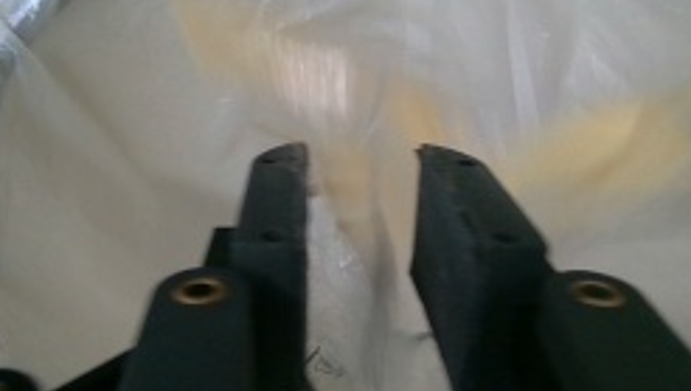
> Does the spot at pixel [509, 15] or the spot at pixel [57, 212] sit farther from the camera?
Checking the spot at pixel [509, 15] against the spot at pixel [57, 212], the farther from the camera turns out to be the spot at pixel [509, 15].
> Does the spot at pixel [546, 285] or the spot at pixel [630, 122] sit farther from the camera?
Checking the spot at pixel [546, 285] against the spot at pixel [630, 122], the farther from the camera turns out to be the spot at pixel [630, 122].
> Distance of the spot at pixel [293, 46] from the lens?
Looking through the camera, the spot at pixel [293, 46] is about 22.6 centimetres away.
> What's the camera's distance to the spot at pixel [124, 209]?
Relative to the camera, the spot at pixel [124, 209] sits at a depth of 20.4 centimetres.
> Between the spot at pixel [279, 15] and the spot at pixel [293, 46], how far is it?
The spot at pixel [293, 46] and the spot at pixel [279, 15] are 1.5 centimetres apart.
